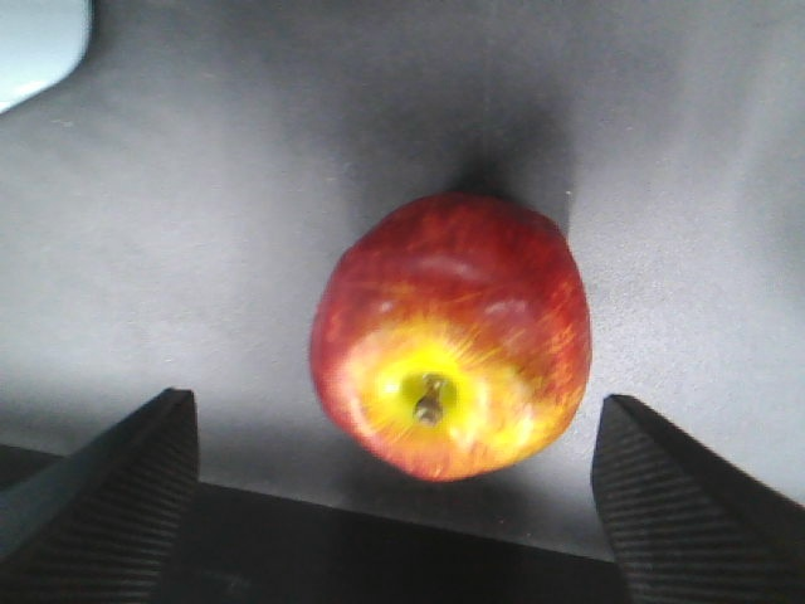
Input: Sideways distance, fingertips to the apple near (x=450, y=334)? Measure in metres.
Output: Estimate: 0.010 m to the right.
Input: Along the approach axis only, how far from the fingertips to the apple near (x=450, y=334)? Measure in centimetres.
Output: Approx. 2.2 cm.
